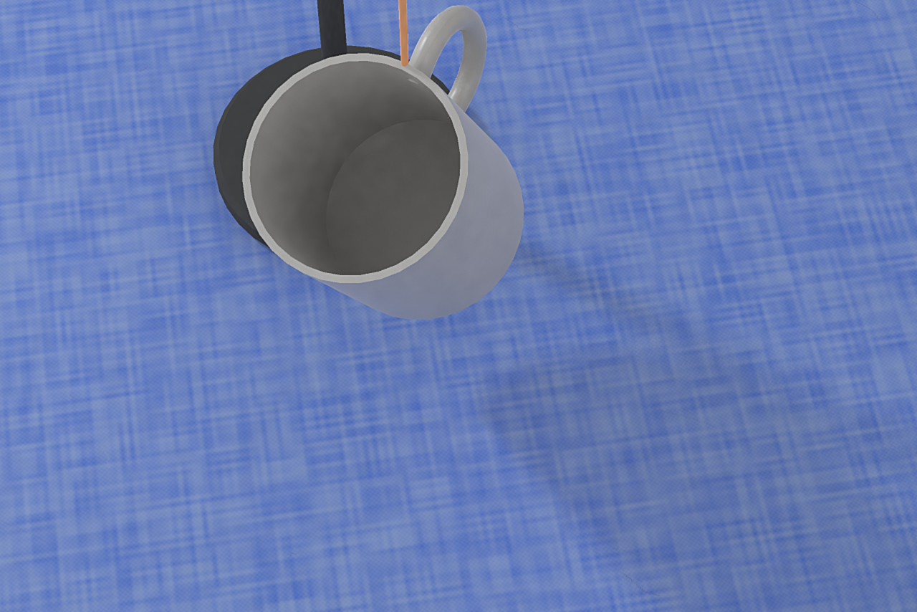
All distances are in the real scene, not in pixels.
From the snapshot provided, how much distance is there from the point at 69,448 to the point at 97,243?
4.22 inches

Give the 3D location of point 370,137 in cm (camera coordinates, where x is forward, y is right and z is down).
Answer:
(96.1, -3.8, -7.3)

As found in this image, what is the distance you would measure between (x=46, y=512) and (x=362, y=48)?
10.83 inches

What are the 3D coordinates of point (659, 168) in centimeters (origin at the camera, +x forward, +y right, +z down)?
(104.5, 9.5, -6.5)

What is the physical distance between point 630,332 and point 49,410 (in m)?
0.26

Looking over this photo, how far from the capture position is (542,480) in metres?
0.96

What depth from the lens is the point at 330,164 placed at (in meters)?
0.95

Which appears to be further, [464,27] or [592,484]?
[592,484]

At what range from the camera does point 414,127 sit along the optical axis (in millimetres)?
957

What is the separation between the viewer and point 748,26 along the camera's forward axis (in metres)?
1.09

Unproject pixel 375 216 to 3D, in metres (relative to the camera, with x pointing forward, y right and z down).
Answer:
(0.955, -0.036, -0.039)

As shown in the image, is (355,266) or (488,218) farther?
(355,266)

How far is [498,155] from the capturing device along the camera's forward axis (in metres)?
0.91

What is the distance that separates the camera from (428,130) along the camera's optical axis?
0.95m

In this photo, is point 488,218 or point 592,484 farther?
point 592,484

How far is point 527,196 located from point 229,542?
22.1cm

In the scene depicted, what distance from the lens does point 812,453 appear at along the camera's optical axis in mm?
965

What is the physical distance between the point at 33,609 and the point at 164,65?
0.949 feet

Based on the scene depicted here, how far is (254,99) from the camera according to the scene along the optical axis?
1049mm

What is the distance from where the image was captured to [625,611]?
92.6 centimetres

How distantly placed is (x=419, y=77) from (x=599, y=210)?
0.678 feet
